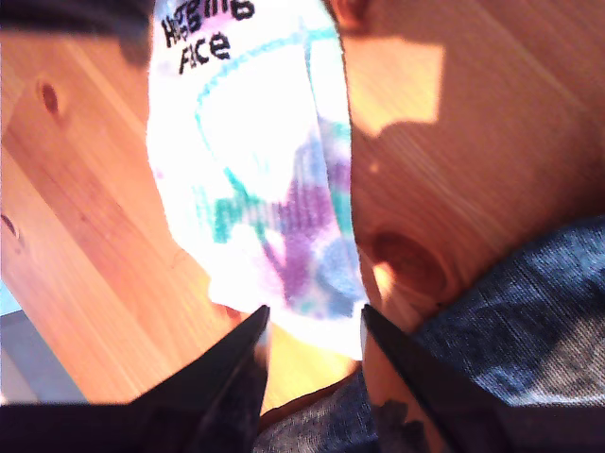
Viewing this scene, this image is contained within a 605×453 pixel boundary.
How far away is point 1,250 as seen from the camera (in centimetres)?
30.1

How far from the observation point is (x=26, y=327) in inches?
12.13

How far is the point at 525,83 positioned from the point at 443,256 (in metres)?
0.068

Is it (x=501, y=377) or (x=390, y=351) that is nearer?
(x=390, y=351)

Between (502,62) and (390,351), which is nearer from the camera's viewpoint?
(390,351)

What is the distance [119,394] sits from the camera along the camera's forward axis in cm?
27.9

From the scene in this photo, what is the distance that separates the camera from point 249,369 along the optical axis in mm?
101

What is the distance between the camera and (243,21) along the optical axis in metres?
0.152

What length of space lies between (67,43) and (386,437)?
0.247 meters

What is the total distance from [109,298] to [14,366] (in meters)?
0.144

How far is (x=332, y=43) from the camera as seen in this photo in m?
0.165

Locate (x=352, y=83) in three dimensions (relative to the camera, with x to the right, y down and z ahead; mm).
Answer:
(18, -57, 173)

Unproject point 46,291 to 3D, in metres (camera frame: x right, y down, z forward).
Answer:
(-0.174, 0.043, 0.288)

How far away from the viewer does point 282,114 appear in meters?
0.162

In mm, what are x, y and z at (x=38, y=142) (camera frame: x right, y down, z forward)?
(-163, -50, 260)

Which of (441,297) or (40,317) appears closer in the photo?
(441,297)

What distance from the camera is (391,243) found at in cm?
18.0

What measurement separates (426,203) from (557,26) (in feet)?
0.236

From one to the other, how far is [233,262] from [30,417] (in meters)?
0.122

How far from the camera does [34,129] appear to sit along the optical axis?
10.20 inches

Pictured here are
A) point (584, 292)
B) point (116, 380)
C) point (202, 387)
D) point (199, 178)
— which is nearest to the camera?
point (202, 387)

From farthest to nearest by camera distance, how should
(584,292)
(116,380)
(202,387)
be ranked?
(116,380)
(584,292)
(202,387)

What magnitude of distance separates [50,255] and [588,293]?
29.2 cm
